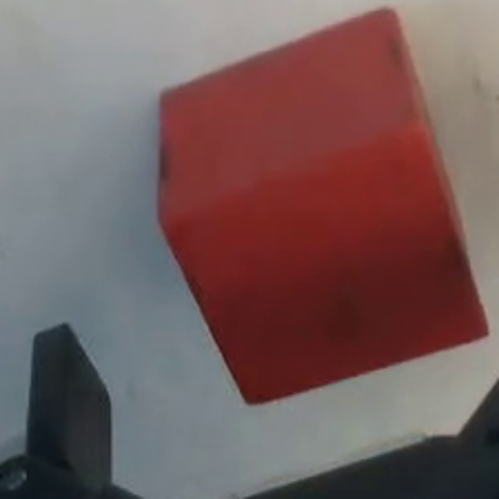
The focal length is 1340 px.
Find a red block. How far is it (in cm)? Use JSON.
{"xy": [309, 222], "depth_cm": 23.5}
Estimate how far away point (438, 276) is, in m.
0.24
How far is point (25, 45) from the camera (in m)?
0.27
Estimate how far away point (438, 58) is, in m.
0.27
